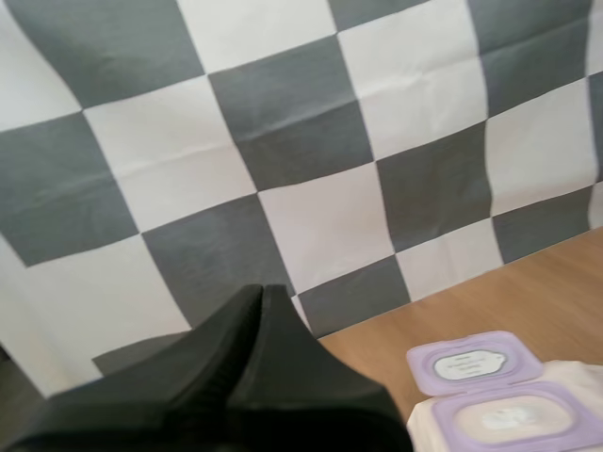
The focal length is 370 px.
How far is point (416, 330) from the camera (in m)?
0.492
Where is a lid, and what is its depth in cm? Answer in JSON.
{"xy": [488, 360], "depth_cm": 34.3}
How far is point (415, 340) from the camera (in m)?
0.478
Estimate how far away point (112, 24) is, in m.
0.377
